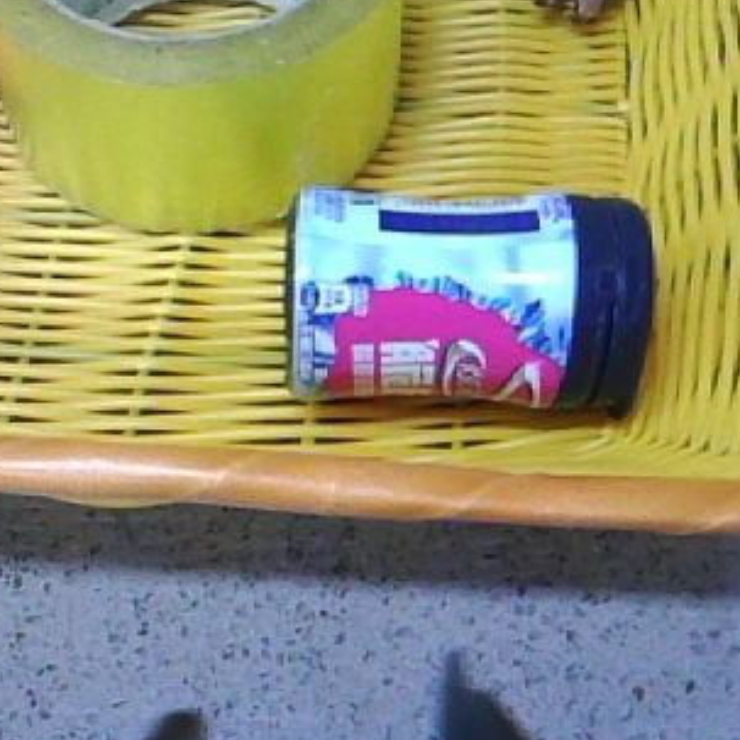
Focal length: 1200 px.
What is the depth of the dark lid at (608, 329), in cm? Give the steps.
Actual span ≈ 4.5 cm
Opposite edges: (604, 408), (615, 198)
Apparent span = sqrt((615 - 604)^2 + (408 - 198)^2) = 210 px
Distance = focal length * actual span / apparent span = 1200 * 4.5 / 210 = 25.7 cm
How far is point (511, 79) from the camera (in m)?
0.351
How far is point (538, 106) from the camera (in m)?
0.347
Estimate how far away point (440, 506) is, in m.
0.216
